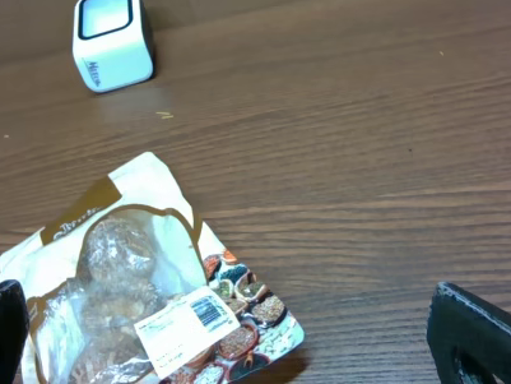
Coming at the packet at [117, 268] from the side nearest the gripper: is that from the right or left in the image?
Right
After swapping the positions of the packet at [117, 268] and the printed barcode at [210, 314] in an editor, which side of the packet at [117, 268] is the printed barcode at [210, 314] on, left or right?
Left
